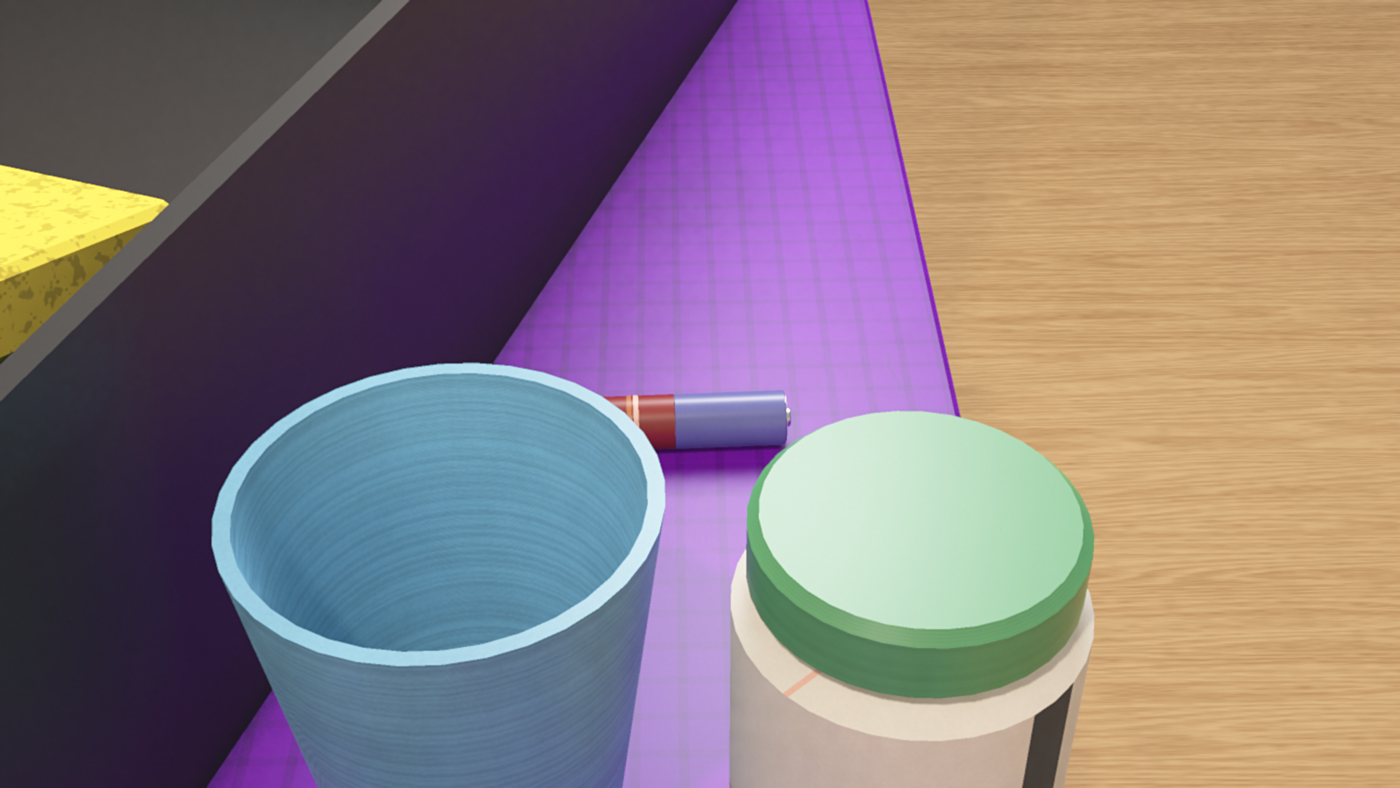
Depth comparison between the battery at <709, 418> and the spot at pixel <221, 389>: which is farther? the battery at <709, 418>
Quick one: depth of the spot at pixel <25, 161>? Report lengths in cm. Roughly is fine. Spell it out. fifty-six centimetres
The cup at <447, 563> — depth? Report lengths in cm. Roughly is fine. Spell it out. thirty-five centimetres
